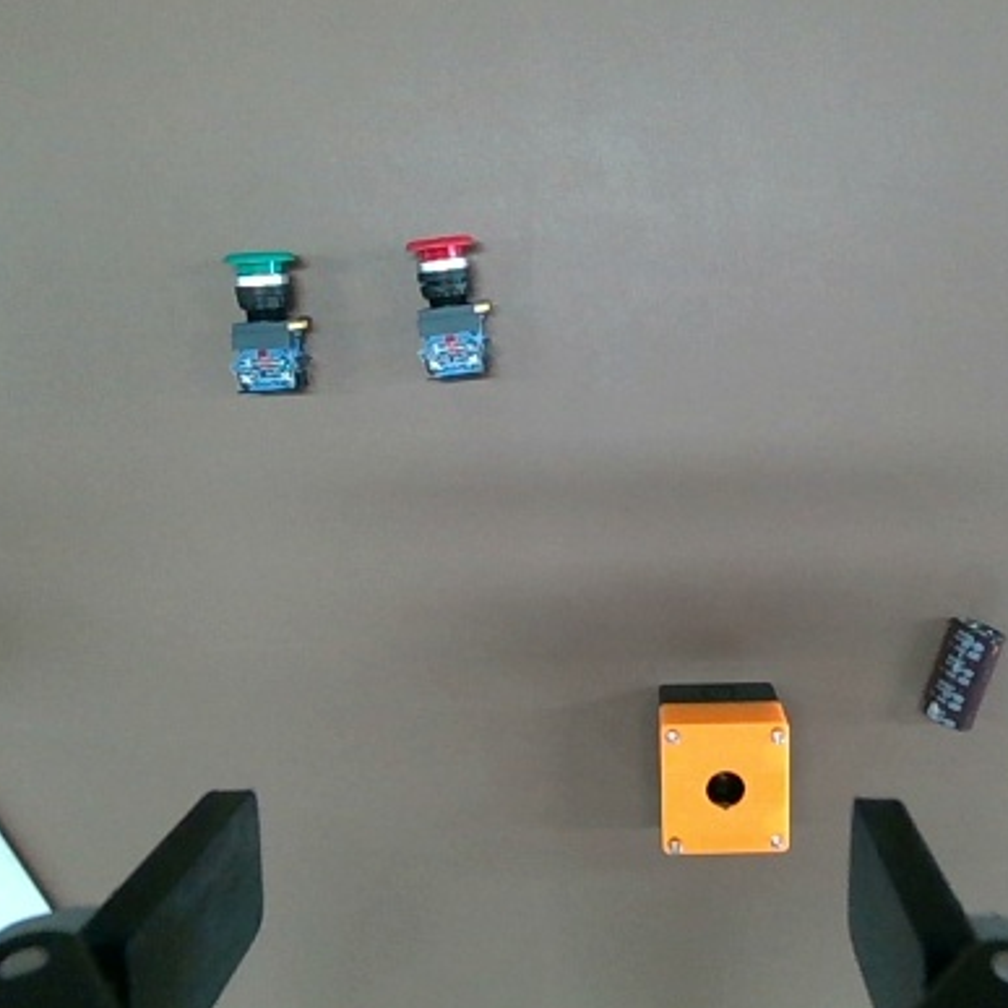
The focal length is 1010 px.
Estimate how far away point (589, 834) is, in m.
0.637
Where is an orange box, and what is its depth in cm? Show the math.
Pixel: (725, 746)
Opposite edges: (725, 686), (725, 853)
Apparent size = 853 - 686 = 167 px
Real size ~ 9.4 cm
Depth = focal length * real size / apparent size = 1010 * 9.4 / 167 = 56.9 cm
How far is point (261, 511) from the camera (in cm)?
60.6
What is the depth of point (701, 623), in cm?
61.5
